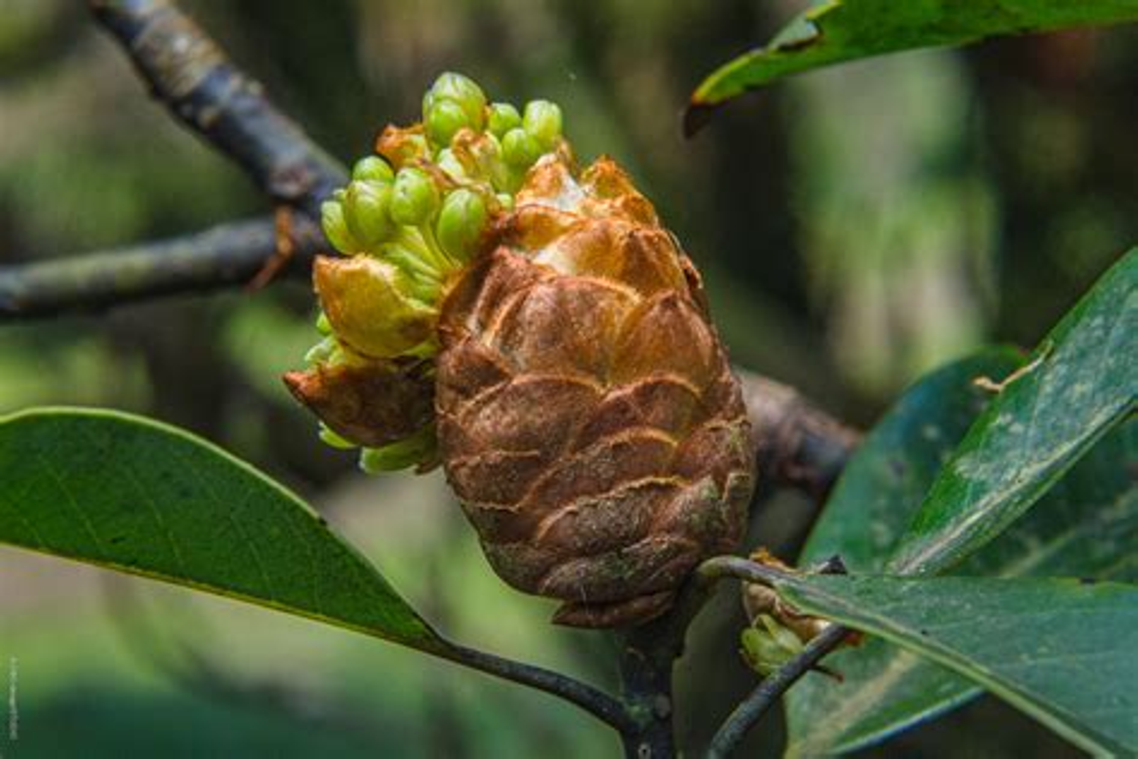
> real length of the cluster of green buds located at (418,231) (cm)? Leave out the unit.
2.4
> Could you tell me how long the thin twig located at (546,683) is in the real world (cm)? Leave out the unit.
1.3
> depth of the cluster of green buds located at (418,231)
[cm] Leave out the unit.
17.7
